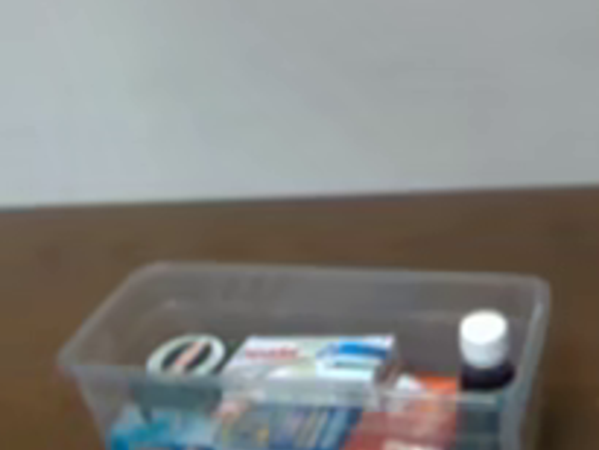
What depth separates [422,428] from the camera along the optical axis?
58.0cm

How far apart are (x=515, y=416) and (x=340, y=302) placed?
0.183 m

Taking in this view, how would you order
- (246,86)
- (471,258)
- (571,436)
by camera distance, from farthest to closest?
(246,86)
(471,258)
(571,436)

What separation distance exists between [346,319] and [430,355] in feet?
0.220

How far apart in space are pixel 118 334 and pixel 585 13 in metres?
0.502

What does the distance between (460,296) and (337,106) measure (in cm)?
35.8

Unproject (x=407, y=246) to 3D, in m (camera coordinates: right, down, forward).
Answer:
(0.105, 0.020, 0.900)

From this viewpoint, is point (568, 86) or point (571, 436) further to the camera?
point (568, 86)

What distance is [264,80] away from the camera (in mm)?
979

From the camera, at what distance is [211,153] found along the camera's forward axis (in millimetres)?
1039

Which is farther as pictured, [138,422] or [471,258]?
[471,258]

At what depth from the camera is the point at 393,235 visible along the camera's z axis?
3.025ft

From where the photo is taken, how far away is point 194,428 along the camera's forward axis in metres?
0.652

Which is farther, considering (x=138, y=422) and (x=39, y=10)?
(x=39, y=10)

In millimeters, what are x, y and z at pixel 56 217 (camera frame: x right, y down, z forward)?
(-267, -11, 1099)

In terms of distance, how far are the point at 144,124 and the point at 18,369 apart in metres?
0.315

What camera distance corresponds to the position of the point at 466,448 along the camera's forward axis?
0.576 metres

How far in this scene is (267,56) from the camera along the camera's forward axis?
0.966 metres

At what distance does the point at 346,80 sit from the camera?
953 millimetres

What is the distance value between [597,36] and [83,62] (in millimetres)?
538

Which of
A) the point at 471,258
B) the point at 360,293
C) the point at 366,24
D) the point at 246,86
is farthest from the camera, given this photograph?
the point at 246,86

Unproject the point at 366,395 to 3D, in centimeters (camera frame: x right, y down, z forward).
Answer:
(4.2, 10.1, 57.9)

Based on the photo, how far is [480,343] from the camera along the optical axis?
57.3 cm
